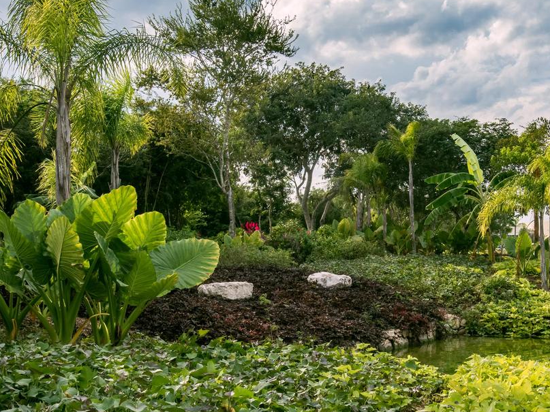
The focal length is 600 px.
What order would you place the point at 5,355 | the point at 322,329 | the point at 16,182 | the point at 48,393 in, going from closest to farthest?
1. the point at 48,393
2. the point at 5,355
3. the point at 322,329
4. the point at 16,182

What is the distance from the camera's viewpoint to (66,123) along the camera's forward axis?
9.36 meters

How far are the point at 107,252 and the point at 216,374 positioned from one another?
2.21m

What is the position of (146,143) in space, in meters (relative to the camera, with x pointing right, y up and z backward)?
(-4.63, 2.25, -23.15)

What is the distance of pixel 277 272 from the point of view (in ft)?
41.7

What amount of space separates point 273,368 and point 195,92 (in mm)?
17653

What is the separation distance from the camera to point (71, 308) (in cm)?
615

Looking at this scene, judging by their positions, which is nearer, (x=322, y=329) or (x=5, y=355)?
(x=5, y=355)

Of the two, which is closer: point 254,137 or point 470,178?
point 470,178

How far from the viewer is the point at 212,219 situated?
34.6 meters

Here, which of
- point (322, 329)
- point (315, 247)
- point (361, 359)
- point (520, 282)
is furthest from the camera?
point (315, 247)

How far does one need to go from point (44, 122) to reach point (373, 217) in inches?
1061

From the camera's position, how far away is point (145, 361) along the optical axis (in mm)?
4656

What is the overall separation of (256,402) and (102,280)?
302cm

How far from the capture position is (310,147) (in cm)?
2706

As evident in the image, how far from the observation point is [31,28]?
365 inches

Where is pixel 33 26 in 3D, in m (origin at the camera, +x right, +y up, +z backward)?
(-3.35, 2.50, -9.26)

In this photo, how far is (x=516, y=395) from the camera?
347cm

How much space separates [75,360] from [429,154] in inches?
878

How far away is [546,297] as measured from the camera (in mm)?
12447

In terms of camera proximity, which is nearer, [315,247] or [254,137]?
[315,247]

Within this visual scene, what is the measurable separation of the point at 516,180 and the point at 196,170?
63.2 feet

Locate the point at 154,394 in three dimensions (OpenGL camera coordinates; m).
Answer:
(-0.67, -1.08, -3.43)
